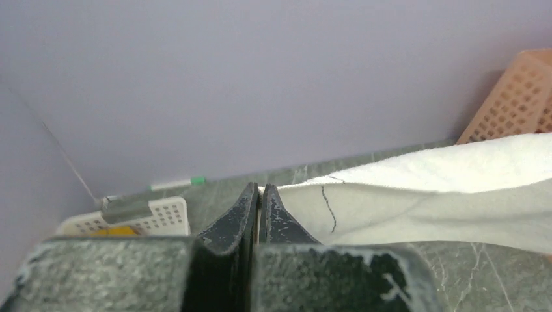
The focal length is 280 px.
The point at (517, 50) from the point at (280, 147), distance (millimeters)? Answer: 552 mm
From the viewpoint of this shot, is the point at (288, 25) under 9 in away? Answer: no
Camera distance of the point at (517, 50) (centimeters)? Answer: 59.8 cm
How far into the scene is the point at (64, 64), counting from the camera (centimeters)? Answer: 41.0 cm
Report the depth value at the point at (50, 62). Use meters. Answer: 0.403 m
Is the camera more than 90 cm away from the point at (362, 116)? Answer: no
